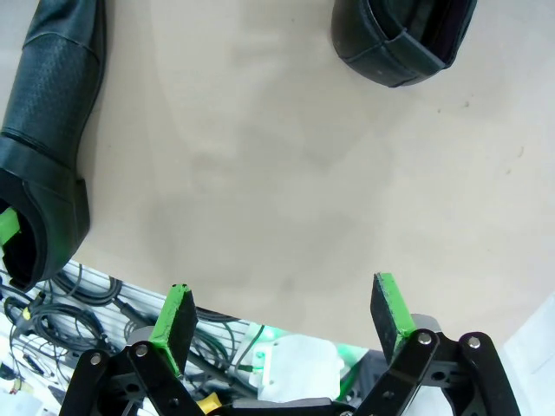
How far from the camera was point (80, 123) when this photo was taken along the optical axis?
20.9 centimetres

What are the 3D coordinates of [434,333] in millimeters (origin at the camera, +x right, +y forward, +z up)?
(50, 88, -37)

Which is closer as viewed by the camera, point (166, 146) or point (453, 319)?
point (166, 146)

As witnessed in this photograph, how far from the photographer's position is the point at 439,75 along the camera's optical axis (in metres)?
0.201

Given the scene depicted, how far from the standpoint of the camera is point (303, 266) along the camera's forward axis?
0.972ft

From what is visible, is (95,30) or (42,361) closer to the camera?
(95,30)

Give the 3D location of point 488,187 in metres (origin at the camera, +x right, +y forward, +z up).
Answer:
(0.192, 0.244, 0.026)

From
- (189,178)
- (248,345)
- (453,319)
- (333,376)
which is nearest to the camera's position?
(189,178)

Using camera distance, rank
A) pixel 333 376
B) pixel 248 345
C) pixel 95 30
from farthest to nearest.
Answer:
pixel 248 345 > pixel 333 376 > pixel 95 30

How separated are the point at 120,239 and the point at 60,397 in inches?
34.65

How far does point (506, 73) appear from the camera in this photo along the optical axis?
191 mm

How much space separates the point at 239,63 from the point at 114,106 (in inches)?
4.29

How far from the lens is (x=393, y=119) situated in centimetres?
22.2

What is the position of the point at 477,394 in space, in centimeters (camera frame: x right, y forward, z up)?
(5.6, 6.6, -5.0)

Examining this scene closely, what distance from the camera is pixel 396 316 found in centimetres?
10.2

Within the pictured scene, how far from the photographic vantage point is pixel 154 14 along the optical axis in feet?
0.609

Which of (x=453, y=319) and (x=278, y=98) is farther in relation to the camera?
(x=453, y=319)

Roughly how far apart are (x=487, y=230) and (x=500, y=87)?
0.466 feet

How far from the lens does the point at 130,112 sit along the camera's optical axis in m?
0.226

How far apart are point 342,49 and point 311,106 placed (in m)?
0.061

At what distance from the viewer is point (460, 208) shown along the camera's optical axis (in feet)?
0.844

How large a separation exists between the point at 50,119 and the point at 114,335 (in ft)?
1.979

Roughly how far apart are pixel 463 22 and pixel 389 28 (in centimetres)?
4.1
